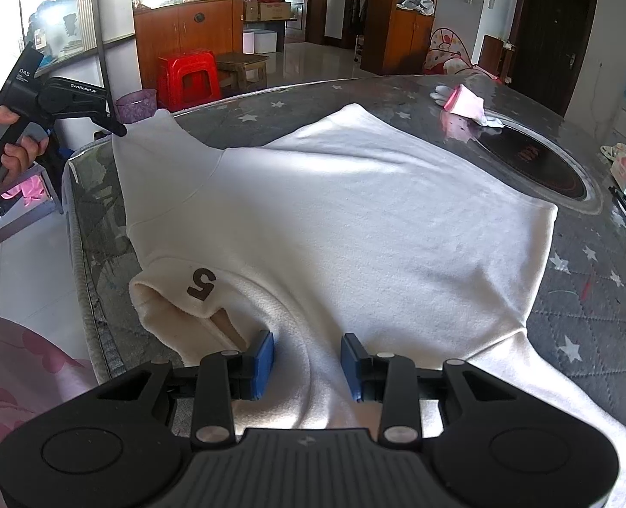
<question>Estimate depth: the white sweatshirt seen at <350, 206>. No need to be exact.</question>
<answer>25 centimetres</answer>
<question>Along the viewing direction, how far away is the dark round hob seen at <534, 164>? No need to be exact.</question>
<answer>38 centimetres</answer>
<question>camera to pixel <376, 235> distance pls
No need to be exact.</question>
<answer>23 centimetres</answer>
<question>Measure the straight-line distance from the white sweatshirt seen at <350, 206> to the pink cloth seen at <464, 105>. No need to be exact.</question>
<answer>37 centimetres</answer>
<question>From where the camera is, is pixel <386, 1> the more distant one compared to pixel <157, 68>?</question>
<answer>yes</answer>
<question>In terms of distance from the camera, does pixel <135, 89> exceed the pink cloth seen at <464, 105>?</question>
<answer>yes</answer>
